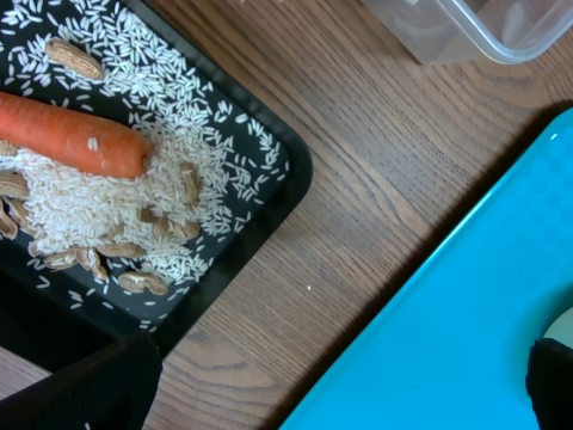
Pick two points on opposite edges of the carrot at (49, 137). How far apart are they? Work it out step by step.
Real size ~ 2.6 cm
Opposite edges: (45, 156), (58, 107)
Size in pixels = sqrt((58 - 45)**2 + (156 - 107)**2) = 51 px
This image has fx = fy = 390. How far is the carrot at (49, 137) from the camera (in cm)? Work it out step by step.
Depth = focal length * real size / size in pixels = 390 * 2.6 / 51 = 19.9 cm
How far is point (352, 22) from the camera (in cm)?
23.7
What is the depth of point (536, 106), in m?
0.27
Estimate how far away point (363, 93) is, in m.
0.25
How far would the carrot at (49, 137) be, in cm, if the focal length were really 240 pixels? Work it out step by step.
Depth = focal length * real size / size in pixels = 240 * 2.6 / 51 = 12.2 cm
